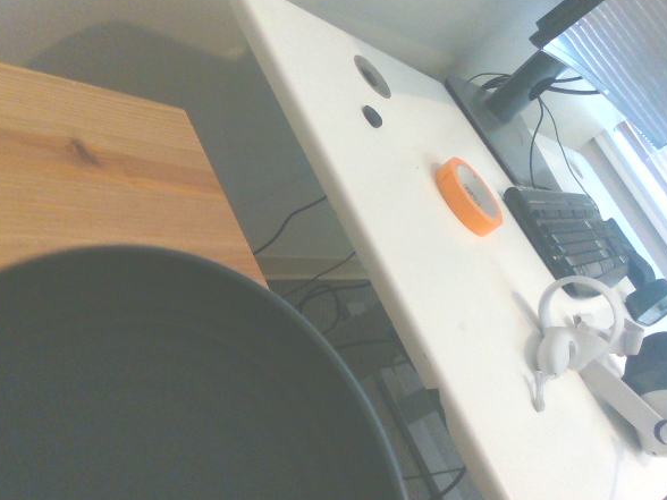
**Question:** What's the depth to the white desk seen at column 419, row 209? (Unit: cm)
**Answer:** 75.4 cm

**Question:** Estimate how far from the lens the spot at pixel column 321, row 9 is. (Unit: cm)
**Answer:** 96.8 cm

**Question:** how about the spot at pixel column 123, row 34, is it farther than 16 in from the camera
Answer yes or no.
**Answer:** yes

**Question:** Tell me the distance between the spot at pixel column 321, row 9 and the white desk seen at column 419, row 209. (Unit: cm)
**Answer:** 37.8 cm

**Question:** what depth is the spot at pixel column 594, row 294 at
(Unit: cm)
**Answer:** 108.9 cm

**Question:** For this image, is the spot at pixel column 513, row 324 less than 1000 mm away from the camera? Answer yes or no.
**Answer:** yes

